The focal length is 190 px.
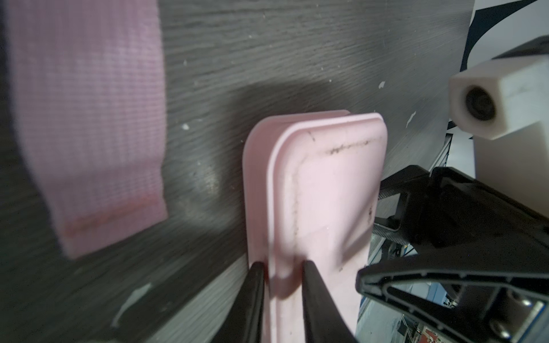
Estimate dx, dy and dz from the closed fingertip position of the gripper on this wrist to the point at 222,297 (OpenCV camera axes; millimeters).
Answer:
(-30, 15, 7)

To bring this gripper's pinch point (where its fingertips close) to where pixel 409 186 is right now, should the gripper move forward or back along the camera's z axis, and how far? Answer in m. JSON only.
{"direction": "forward", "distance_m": 0.055}

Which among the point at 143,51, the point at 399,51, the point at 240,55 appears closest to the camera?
the point at 143,51

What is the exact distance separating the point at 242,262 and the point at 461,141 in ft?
2.089

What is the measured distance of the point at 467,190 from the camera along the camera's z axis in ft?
0.403

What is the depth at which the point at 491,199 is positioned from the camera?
112 millimetres

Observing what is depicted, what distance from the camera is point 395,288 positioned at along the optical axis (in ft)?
0.349

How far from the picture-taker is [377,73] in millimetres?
160

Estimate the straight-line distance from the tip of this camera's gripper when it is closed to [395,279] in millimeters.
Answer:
62

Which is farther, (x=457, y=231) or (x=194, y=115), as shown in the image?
(x=457, y=231)

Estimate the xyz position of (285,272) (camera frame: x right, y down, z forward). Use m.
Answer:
(0.002, 0.043, 0.082)

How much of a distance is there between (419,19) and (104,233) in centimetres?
29.0

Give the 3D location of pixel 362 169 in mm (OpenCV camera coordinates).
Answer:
(44, 2, 104)

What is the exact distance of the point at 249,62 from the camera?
8.1cm

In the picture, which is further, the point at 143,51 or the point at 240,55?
the point at 240,55

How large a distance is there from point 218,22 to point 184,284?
0.330ft

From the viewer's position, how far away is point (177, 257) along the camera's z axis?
80 millimetres

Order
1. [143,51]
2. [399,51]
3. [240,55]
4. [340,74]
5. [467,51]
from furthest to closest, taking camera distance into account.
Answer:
1. [467,51]
2. [399,51]
3. [340,74]
4. [240,55]
5. [143,51]

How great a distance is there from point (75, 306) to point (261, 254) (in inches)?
2.45

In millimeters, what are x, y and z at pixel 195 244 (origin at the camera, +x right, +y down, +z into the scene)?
(-37, 33, 84)

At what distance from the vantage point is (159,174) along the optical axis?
68mm

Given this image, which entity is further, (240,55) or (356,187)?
(356,187)

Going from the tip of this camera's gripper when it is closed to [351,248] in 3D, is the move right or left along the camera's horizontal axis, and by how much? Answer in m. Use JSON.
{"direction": "right", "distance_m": 0.044}

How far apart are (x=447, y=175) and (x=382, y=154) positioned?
7.3 centimetres

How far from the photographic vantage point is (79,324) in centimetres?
6.2

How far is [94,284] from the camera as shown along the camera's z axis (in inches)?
2.46

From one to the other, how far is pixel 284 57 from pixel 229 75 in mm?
31
